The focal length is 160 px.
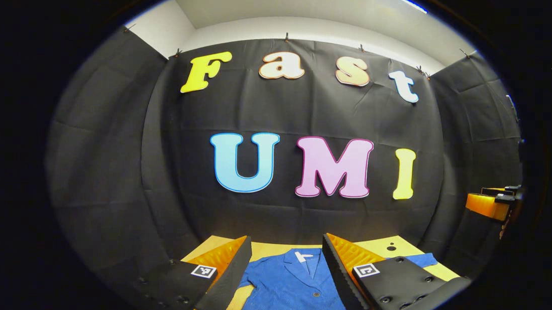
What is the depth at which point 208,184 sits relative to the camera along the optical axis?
2.529 feet

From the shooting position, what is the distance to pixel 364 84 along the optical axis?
28.10 inches

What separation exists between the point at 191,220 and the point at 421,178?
139.9 cm

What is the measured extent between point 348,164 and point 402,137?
37.8 centimetres

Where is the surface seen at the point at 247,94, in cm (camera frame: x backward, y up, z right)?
(-75.9, 35.2, -14.5)

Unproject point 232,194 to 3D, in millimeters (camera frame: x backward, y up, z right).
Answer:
(-758, -222, -218)

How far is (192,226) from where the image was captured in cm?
81.6

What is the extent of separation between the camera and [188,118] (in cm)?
77.7

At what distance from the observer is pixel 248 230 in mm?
758

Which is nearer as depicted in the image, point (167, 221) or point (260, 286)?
point (260, 286)

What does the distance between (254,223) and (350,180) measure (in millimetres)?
536

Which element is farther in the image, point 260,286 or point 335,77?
point 335,77

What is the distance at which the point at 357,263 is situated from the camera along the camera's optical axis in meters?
0.069

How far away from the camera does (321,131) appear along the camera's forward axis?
2.337 ft

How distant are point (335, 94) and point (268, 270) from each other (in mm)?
968

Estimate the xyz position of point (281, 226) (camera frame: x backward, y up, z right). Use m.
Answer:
(-0.732, -0.406, 0.024)

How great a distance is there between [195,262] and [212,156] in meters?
0.741

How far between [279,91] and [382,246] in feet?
3.560

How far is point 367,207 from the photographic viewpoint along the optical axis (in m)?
0.665

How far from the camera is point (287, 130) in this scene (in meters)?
0.734

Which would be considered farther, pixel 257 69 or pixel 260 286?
pixel 257 69
